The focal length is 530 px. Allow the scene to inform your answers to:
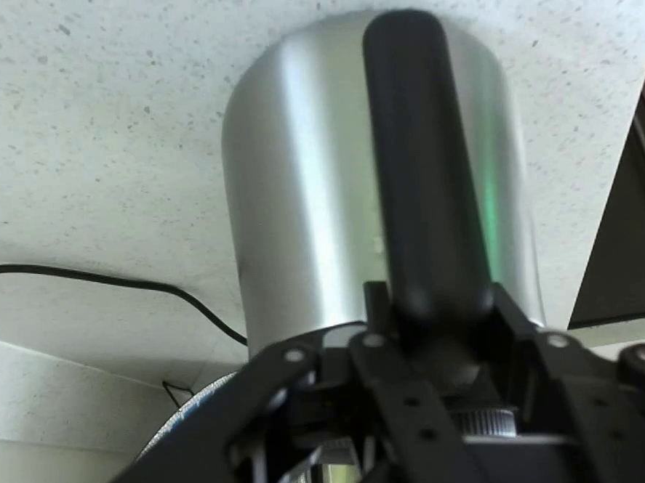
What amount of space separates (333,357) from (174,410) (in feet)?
2.72

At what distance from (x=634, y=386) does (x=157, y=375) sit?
763 mm

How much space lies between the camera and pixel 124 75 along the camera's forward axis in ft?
0.86

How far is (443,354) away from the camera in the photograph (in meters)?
0.15

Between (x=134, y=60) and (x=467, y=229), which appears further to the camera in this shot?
(x=134, y=60)

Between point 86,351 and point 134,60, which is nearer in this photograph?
point 134,60

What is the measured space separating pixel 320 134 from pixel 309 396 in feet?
0.38

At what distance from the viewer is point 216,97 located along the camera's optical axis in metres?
0.28

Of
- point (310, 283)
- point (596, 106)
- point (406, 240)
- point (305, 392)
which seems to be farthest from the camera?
point (596, 106)

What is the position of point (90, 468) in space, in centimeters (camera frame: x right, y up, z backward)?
(-30.3, -29.7, -69.8)

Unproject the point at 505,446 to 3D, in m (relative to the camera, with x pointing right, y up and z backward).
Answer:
(0.032, -0.036, -0.092)

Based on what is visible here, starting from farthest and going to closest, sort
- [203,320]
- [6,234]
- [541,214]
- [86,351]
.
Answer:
[86,351] > [203,320] > [541,214] > [6,234]

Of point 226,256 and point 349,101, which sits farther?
point 226,256

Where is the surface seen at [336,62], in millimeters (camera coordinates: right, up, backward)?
(6, 72, -215)

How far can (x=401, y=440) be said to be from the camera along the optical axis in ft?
0.28

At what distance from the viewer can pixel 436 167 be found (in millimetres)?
156

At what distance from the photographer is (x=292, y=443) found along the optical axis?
0.390 feet

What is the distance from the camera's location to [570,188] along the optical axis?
0.39 m

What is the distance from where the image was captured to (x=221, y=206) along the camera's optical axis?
0.38 metres

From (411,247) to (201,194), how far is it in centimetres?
23.8

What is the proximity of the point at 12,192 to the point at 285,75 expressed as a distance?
0.732ft

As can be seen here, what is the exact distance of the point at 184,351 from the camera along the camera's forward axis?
0.69 meters

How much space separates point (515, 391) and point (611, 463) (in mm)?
56
